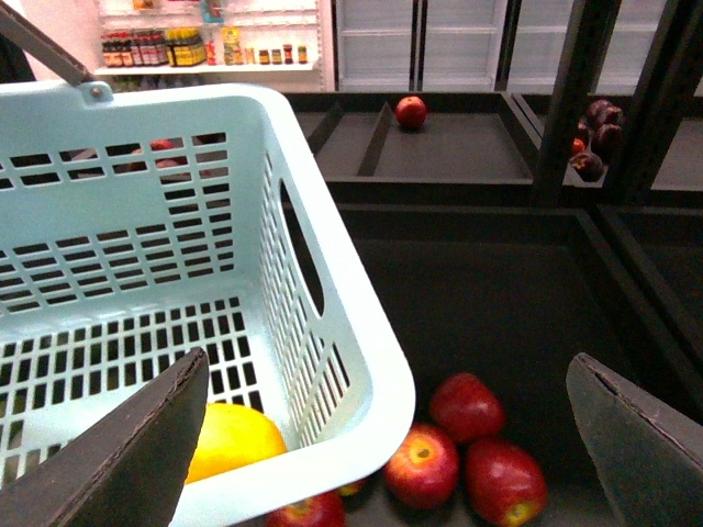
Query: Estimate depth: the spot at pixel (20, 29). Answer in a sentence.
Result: Its depth is about 25 cm.
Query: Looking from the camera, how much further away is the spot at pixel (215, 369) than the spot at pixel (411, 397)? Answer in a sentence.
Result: It's 19 cm farther away.
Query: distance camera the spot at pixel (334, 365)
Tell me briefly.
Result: About 22 cm.
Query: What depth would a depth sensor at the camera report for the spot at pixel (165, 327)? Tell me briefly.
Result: About 40 cm.
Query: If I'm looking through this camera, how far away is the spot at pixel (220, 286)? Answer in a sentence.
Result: It's roughly 42 cm from the lens.
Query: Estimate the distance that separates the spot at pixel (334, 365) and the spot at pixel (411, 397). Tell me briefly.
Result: About 6 cm apart.
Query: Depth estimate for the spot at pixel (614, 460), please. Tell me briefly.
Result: Close to 8 cm.
